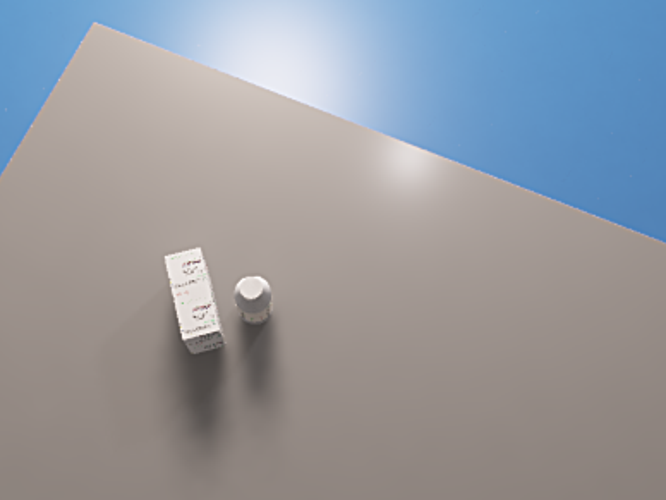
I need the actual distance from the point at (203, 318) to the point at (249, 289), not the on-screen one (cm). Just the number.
7.1
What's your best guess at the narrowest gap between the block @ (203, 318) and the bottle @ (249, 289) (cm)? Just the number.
2.8
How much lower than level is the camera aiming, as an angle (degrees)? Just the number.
71
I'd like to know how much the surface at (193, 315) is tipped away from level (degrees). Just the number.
0
